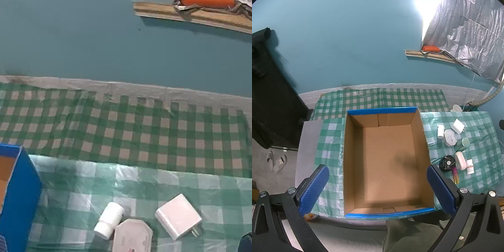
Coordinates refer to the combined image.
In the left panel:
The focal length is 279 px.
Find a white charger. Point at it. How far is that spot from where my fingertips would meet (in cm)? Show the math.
Where the fingertips would meet: pixel (124, 232), depth: about 12.9 cm
White charger: pixel (177, 216), depth: about 38.3 cm
Ahead = object depth - fingertip depth = 38.3 - 12.9 = 25.4 cm
Right of the fingertips: about 7.8 cm
Down from the fingertips: about 5.0 cm
Total distance = sqrt(ahead^2 + right^2 + down^2) = sqrt(25.4^2 + 7.8^2 + 5.0^2) = 27.0 cm
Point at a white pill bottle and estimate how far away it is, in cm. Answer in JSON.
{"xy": [110, 219], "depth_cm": 38.5}
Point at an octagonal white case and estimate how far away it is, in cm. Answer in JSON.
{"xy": [132, 241], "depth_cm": 37.0}
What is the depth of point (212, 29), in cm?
72.2
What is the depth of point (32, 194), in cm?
39.3
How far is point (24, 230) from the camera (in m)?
0.374
